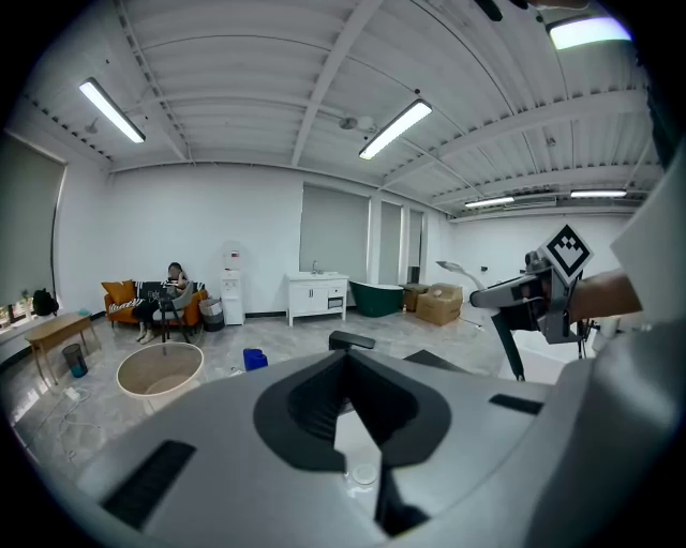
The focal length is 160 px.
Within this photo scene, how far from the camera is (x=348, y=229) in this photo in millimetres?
3240

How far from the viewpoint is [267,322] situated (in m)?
2.398

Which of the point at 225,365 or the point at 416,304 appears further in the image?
the point at 416,304

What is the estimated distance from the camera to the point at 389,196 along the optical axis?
3536 mm

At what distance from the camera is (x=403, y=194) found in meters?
3.361

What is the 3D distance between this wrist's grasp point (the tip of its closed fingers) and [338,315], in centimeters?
294.7

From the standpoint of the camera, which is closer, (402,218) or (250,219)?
(250,219)

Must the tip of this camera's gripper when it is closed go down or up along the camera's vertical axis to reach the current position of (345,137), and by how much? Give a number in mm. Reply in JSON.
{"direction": "up", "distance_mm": 1999}

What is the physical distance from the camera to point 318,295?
2.532 meters

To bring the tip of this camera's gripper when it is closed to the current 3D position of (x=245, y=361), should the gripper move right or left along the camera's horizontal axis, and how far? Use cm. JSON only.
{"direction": "left", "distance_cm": 17.4}

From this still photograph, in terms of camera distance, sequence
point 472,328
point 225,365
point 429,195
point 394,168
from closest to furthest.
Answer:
point 225,365 → point 472,328 → point 394,168 → point 429,195

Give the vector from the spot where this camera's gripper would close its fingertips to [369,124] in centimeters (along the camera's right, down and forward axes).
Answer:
(29.4, -186.0, 142.1)

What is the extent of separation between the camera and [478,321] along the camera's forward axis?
2571mm

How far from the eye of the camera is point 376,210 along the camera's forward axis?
3408 millimetres

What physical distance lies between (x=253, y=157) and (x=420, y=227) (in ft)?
13.778

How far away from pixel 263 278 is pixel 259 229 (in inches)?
32.59

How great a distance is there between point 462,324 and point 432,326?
25.96 inches

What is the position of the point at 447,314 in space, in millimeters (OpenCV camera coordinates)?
(1833, 720, 2548)

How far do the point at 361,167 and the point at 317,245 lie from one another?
5.651 ft

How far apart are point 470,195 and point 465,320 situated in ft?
8.918

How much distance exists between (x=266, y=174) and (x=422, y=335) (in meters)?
3.649

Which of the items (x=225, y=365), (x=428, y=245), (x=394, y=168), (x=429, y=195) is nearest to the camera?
(x=225, y=365)

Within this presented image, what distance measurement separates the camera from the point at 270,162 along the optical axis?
2199 millimetres

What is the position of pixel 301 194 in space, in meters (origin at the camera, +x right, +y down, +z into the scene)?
(-0.769, -1.445, 2.708)

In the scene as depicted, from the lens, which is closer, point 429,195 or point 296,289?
point 296,289

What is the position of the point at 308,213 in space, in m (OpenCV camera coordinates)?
(-0.663, -1.113, 2.837)

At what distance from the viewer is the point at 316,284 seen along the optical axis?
249.8 cm
